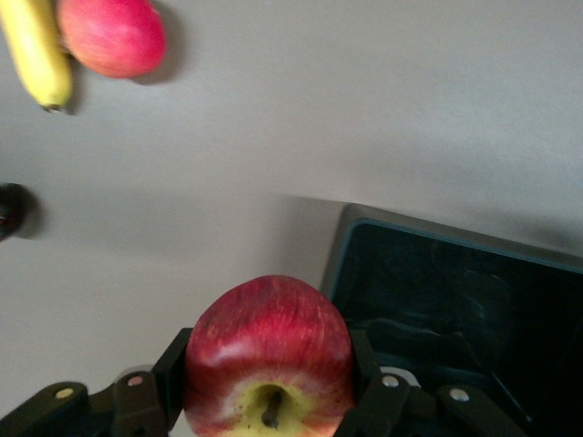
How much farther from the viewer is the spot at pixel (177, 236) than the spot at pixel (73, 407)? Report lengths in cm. 29.1cm
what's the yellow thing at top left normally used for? Eating, as a fruit or snack
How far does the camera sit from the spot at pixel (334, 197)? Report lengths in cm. 37.4cm
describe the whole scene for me A black gripper has a red and yellow apple between its fingers over a light grey surface. A dark open bin is on the right, and a banana and a pinkish-red fruit are at the top left. A dark, shiny rounded object is partly cut off at the left edge.
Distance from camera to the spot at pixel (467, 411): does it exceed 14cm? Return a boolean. False
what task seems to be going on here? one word Picking
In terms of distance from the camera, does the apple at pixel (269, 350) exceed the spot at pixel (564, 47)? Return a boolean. False
